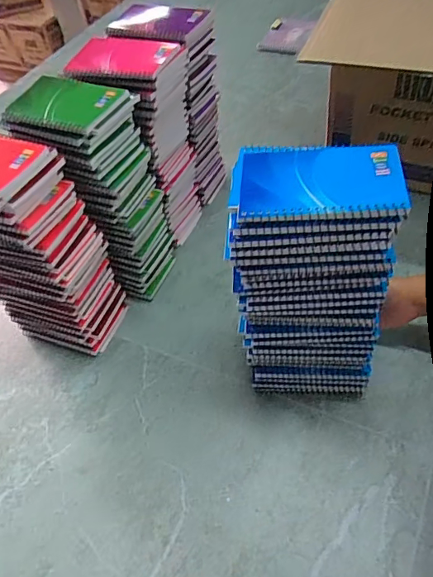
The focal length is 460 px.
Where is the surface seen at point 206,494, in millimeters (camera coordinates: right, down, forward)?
(-11, 229, 512)

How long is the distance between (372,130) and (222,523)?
0.612 metres

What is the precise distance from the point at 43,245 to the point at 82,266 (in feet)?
0.221

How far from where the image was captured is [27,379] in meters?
0.633

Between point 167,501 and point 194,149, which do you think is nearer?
point 167,501

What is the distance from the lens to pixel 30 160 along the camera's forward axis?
17.95 inches

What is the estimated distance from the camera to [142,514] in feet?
1.658

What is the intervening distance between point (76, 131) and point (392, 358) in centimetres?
46.9

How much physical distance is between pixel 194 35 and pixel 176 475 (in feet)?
1.879

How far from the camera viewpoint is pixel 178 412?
0.579m

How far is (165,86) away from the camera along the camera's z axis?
0.584 m

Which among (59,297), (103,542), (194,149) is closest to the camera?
(103,542)

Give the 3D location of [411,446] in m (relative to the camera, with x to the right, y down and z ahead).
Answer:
(0.221, 0.179, 0.521)

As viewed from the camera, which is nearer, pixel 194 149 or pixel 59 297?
pixel 59 297

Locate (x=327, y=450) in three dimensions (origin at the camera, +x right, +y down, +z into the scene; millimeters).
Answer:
(127, 185, 529)

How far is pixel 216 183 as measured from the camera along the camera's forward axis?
0.861 m

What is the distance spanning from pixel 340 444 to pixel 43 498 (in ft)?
1.136

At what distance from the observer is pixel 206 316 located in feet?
2.184

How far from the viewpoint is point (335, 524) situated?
481mm

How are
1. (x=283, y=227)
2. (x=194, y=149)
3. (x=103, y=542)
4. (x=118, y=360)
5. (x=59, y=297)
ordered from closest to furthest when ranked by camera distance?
1. (x=283, y=227)
2. (x=103, y=542)
3. (x=59, y=297)
4. (x=118, y=360)
5. (x=194, y=149)

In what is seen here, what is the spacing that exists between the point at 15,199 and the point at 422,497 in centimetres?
51.5

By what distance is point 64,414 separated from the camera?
596 mm

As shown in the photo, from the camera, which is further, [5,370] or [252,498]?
[5,370]
